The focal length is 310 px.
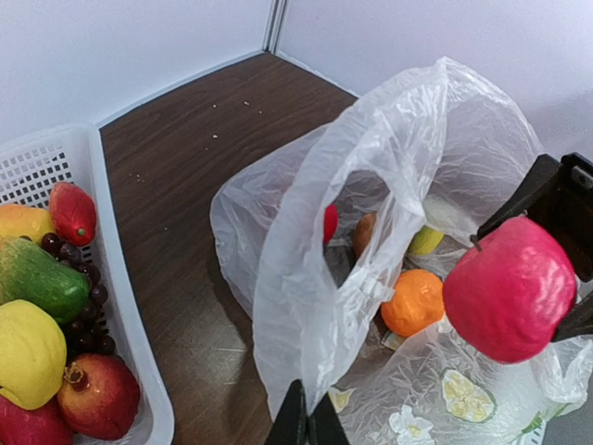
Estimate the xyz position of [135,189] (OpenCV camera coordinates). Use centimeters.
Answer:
(-22.3, -5.6, 37.0)

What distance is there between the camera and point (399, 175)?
0.124 metres

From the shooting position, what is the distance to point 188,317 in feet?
0.989

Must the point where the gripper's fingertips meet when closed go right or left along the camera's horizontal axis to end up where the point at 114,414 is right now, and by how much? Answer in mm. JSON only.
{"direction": "left", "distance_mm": 142}

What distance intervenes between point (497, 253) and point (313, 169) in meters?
0.094

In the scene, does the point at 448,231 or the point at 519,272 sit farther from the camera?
the point at 448,231

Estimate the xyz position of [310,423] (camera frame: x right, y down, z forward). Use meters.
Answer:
(0.002, 0.050, 0.072)

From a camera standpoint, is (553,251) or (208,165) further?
(208,165)

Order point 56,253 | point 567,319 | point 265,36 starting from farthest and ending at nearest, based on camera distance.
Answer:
1. point 265,36
2. point 56,253
3. point 567,319

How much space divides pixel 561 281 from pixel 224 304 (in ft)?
0.976

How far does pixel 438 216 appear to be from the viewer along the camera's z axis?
336mm

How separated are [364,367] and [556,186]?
0.248 metres

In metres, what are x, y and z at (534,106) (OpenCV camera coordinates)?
(0.452, -0.248, 0.466)

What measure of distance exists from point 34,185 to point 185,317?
249mm

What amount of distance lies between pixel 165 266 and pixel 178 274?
1.9 cm

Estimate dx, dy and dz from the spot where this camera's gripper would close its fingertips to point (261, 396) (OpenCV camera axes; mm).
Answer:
(-43, 107, 182)

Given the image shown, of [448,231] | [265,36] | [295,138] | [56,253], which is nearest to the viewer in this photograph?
[56,253]

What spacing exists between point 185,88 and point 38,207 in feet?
1.137

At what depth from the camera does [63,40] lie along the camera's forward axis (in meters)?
0.287

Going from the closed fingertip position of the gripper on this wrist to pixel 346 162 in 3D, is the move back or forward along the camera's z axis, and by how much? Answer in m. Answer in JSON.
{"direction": "forward", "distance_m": 0.020}

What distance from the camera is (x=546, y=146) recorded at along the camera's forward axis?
497 mm

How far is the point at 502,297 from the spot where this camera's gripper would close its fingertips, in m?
0.095

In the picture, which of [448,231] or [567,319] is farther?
[448,231]

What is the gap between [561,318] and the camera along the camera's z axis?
0.108m

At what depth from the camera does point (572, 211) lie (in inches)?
6.33

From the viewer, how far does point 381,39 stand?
0.567 m

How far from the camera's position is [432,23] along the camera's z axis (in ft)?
1.595
